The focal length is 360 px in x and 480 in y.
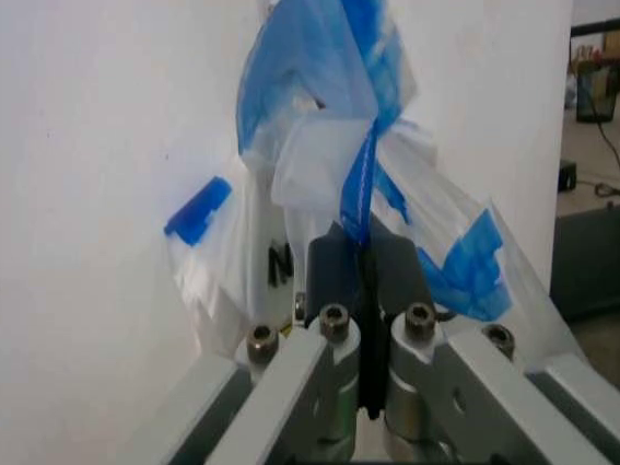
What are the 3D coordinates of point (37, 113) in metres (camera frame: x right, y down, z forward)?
(-0.218, -0.072, 0.290)

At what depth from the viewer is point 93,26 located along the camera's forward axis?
0.963 feet

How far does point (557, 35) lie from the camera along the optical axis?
1.781 feet

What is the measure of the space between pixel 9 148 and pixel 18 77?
4.2 centimetres

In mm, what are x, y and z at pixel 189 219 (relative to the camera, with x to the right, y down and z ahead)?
(-106, -9, 317)

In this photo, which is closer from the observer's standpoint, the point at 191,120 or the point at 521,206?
the point at 191,120

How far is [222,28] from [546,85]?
517 mm

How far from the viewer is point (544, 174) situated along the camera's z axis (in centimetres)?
59.6

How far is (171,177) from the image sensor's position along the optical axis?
0.34 meters

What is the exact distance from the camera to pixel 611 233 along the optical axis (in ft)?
3.81

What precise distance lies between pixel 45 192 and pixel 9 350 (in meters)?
0.11

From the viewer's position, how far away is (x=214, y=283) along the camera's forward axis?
0.30m

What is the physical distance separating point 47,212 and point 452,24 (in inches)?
18.57

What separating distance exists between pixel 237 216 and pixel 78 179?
14.0cm

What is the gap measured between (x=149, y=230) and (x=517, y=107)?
21.01 inches

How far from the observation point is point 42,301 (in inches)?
12.48

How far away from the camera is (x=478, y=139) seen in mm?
510

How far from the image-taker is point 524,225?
599mm

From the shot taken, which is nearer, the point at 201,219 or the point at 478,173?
the point at 201,219

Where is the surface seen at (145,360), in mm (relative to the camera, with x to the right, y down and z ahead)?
(-166, 97, 366)

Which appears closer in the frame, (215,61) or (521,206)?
(215,61)

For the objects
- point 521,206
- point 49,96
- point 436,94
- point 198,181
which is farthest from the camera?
point 521,206

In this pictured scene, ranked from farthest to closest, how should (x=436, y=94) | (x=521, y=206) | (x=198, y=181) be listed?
1. (x=521, y=206)
2. (x=436, y=94)
3. (x=198, y=181)
